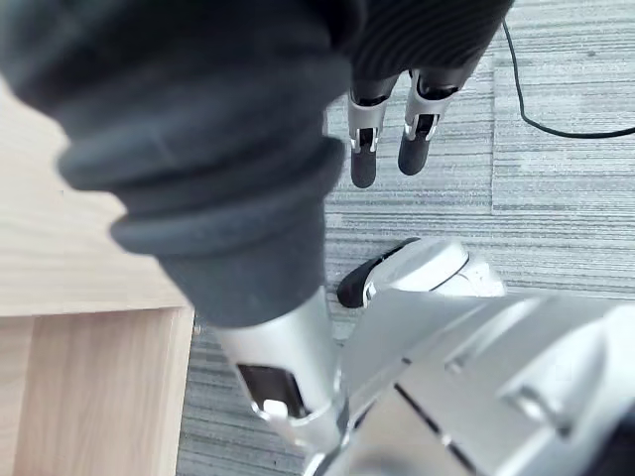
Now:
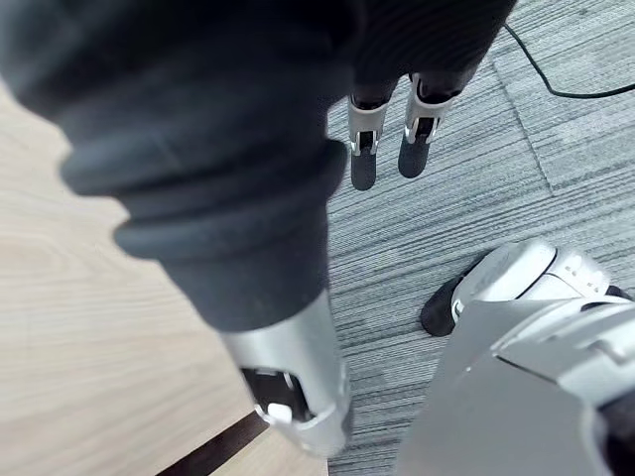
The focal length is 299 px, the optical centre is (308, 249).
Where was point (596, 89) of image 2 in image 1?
[569, 131]
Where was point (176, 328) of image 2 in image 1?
[89, 202]
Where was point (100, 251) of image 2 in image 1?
hidden
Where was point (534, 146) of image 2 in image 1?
[495, 163]
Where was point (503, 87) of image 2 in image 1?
[492, 98]
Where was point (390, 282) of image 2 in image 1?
hidden
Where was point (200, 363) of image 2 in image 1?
[107, 246]
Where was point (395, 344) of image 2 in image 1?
hidden
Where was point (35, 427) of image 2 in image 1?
out of view
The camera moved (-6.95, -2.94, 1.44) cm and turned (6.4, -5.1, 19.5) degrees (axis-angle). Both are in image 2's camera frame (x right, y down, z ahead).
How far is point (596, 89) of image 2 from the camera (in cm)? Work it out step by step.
Same point in image 1: (569, 131)
Lens distortion: too large to triangulate
Depth ~ 49.2 cm
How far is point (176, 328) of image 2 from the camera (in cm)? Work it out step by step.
Same point in image 1: (89, 202)
Lens distortion: small
With the camera's turn undone = (89, 202) rotated by (-6.4, 5.1, -19.5) degrees = (129, 304)
Disparity in x = 129 - 176 = -47 px
Pixels from centre = 129 - 308 = -179 px
Depth = (focal length * move right - pixels from centre * move ahead) / disparity = (299 * (-6.95) - (-179) * 1.44) / (-47) = (-2078.05 - (-257.76)) / (-47) = -1820.29 / (-47) = 38.7 cm
